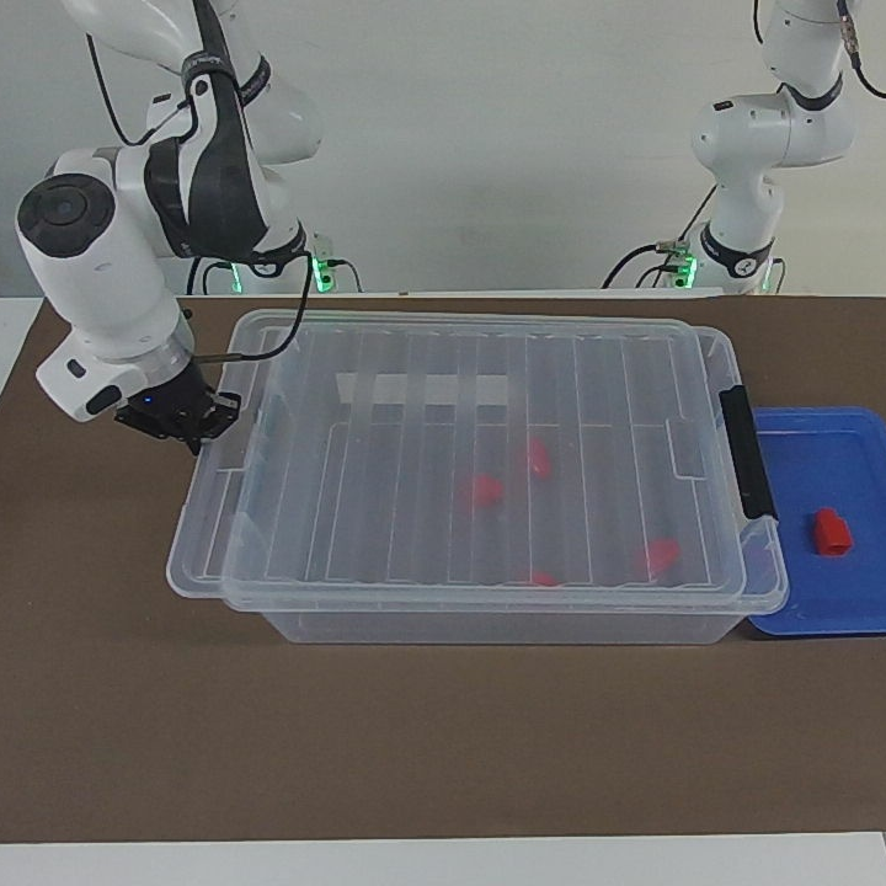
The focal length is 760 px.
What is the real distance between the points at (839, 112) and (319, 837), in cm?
116.0
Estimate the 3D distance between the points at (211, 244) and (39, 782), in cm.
60.9
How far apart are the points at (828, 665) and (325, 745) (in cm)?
59.0
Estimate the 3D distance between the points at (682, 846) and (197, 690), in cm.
55.9
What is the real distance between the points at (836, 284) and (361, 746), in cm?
184.4
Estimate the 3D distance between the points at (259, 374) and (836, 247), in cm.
166.0
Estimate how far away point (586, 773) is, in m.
0.824
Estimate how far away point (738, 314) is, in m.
1.231
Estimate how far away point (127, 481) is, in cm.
102.7
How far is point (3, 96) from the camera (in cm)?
156.7
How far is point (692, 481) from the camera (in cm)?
84.1
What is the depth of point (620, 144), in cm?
172.5
